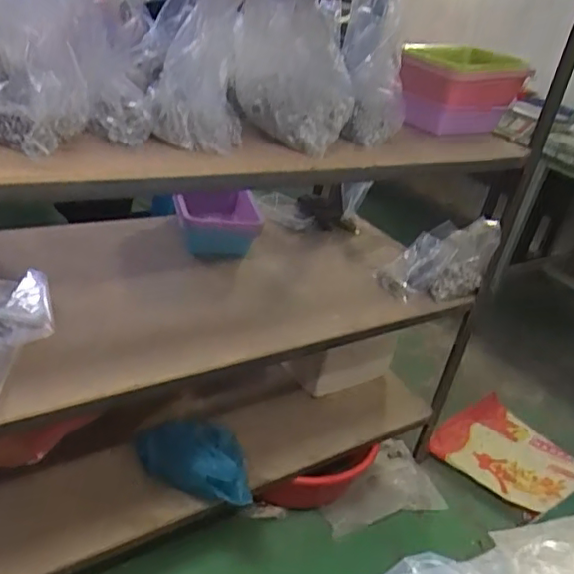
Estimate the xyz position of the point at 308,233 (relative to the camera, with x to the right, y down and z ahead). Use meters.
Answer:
(0.057, -0.142, 1.586)

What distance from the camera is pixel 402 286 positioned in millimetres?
1411

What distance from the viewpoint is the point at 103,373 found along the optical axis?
0.96 meters

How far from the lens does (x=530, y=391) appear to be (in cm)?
212.6

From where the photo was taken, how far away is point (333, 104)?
1.02 m

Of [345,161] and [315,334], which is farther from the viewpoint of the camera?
[315,334]

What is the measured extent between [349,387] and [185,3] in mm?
1048

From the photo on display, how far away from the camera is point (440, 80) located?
1.13 m

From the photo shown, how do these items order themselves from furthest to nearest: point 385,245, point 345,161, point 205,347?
point 385,245 → point 205,347 → point 345,161

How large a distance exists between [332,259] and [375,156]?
47.5 centimetres

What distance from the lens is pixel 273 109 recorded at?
99.7cm

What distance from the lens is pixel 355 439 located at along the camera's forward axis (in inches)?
60.53

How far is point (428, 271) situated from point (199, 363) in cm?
63.0

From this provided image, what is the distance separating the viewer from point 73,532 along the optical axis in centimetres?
112.4

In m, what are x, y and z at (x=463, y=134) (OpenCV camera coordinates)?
(0.361, -0.312, 1.214)

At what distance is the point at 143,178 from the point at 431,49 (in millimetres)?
678

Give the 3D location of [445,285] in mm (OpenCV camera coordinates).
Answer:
(371, -3, 1390)

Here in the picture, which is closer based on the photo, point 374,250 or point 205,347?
point 205,347

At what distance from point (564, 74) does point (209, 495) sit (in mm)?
1231

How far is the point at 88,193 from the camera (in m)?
0.77

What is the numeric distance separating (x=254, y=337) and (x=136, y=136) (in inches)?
17.24

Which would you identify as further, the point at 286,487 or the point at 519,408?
the point at 519,408

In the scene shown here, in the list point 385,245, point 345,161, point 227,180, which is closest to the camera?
point 227,180
